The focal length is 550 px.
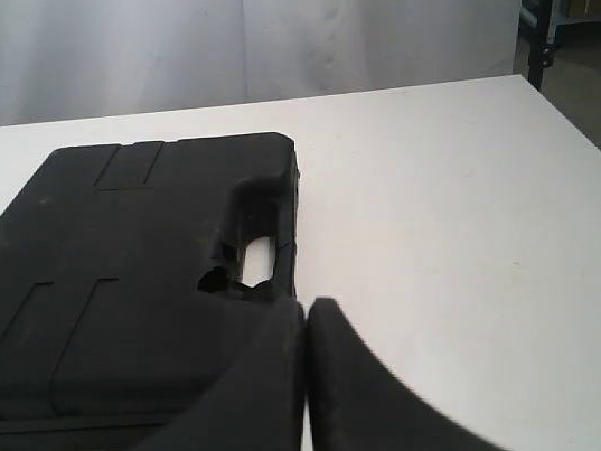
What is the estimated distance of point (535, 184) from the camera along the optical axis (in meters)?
0.487

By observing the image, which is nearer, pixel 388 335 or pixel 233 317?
pixel 233 317

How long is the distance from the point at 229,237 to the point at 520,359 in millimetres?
199

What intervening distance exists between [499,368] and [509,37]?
622 millimetres

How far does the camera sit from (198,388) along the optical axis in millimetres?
267

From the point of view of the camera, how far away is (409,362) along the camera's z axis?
34.2 centimetres

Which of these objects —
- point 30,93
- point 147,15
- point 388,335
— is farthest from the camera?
point 30,93

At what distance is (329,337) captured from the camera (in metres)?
0.097

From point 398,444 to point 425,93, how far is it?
0.644 meters

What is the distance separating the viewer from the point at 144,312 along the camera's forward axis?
305mm

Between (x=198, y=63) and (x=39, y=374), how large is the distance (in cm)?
62.2

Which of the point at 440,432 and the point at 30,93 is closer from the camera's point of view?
the point at 440,432

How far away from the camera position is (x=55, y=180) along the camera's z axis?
43.8 centimetres

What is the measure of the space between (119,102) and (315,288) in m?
0.583

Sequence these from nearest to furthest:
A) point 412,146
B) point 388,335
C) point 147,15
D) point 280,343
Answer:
1. point 280,343
2. point 388,335
3. point 412,146
4. point 147,15

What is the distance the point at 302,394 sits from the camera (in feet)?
0.334

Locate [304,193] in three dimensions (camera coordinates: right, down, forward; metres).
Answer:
(0.004, -0.030, 0.506)

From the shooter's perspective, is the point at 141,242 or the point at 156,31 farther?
the point at 156,31

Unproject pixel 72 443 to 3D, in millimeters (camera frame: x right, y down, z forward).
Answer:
(-118, 113, 289)

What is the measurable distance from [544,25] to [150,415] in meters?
0.896

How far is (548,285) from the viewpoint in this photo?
386 millimetres

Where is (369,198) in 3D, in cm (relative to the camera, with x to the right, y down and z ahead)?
(6.2, -2.4, 48.9)

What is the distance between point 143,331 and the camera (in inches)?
11.57
